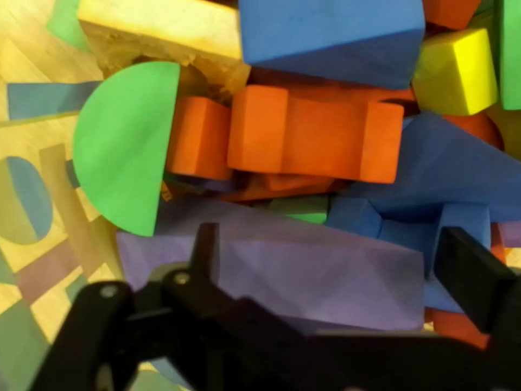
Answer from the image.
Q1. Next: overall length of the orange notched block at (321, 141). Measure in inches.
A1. 3.1 in

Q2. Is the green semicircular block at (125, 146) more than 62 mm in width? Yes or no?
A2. no

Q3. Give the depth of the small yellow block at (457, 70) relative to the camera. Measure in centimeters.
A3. 18.7 cm

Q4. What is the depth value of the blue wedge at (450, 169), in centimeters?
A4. 19.0 cm

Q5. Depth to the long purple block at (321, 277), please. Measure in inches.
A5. 6.9 in

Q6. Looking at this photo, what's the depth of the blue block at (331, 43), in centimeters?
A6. 16.2 cm

